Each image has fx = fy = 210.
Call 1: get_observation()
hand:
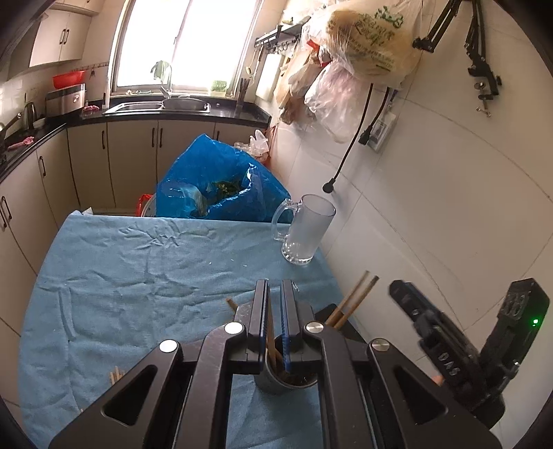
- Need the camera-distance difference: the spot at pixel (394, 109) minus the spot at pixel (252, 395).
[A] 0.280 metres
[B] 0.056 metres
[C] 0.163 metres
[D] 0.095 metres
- C
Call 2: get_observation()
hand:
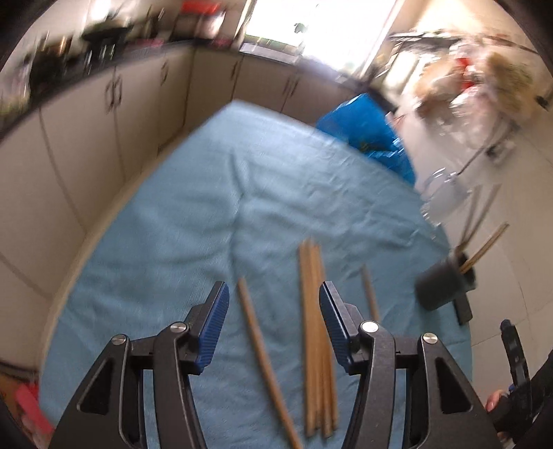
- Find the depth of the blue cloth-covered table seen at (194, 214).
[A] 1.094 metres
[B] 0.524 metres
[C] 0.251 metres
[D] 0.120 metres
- C
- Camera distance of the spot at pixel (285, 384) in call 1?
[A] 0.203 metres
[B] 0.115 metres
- A
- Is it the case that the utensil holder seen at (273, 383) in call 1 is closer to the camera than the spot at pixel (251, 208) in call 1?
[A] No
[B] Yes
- B
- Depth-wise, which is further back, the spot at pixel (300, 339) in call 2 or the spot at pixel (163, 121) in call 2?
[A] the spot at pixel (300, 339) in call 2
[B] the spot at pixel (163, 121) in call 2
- B
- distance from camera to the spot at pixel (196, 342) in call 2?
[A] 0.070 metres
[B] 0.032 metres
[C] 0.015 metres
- A
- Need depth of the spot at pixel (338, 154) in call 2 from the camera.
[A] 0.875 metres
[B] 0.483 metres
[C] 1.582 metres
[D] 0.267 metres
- B
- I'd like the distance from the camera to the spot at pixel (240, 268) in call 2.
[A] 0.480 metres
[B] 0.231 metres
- B
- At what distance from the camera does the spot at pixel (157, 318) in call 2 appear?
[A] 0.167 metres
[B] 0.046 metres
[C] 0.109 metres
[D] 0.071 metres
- A
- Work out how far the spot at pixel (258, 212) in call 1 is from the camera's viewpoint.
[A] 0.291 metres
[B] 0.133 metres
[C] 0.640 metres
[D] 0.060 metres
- C
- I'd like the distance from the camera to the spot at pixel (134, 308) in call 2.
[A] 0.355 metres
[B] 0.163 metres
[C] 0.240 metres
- B
